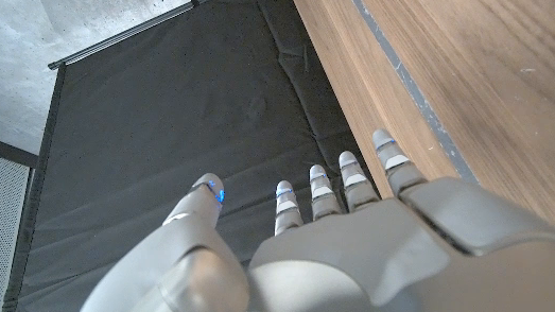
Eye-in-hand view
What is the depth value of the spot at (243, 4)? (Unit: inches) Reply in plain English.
From the viewpoint of this photo, the spot at (243, 4) is 34.3 inches away.

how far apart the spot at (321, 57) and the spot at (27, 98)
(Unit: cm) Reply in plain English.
The distance separating the spot at (321, 57) and the spot at (27, 98) is roughly 133.8 centimetres.

